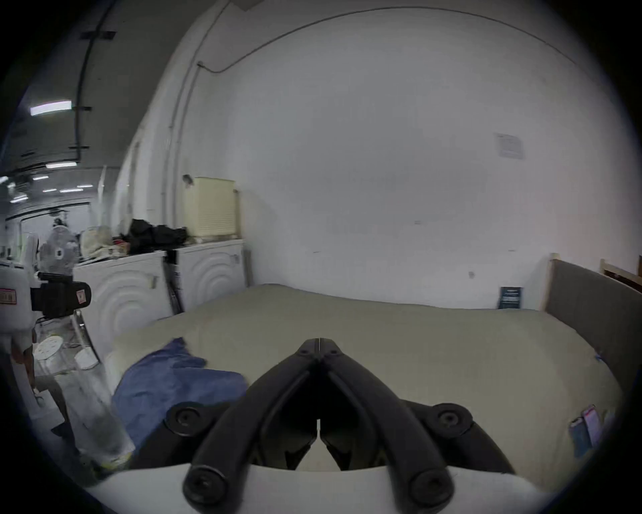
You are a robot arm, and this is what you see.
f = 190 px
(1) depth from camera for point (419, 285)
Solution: about 1000 millimetres
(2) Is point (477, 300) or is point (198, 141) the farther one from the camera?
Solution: point (198, 141)
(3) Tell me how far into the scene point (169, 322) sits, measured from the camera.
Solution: about 703 millimetres
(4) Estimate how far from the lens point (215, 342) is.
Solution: about 621 millimetres
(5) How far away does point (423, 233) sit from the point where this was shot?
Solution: about 958 millimetres
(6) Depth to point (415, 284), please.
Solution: about 1009 millimetres
